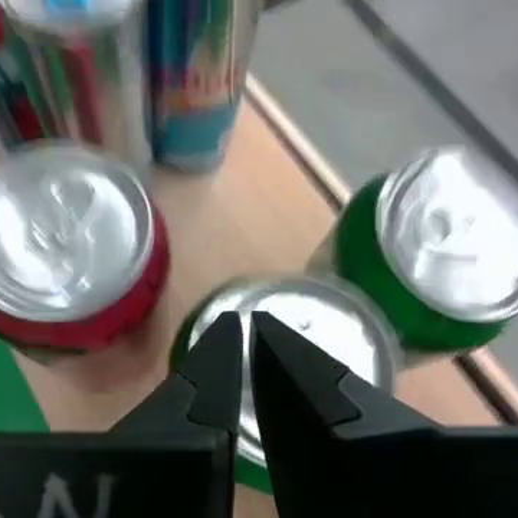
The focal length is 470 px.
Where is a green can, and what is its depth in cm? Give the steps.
Pixel: (439, 242)
Opposite edges: (366, 186), (516, 314)
Size in the image = √((516 - 366)² + (314 - 186)²) = 197 px
Physical size ≈ 5.7 cm
Distance = focal length · physical size / size in the image = 470 · 5.7 / 197 = 13.6 cm
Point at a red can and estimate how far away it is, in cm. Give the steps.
Pixel: (59, 230)
Opposite edges: (7, 158), (112, 343)
Size in the image = √((112 - 7)² + (343 - 158)²) = 213 px
Physical size ≈ 6.2 cm
Distance = focal length · physical size / size in the image = 470 · 6.2 / 213 = 13.7 cm
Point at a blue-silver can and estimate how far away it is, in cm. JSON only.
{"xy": [203, 29], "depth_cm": 18.0}
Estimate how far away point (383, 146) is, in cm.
135.2
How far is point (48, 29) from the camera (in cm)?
14.7
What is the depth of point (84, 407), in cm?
22.9
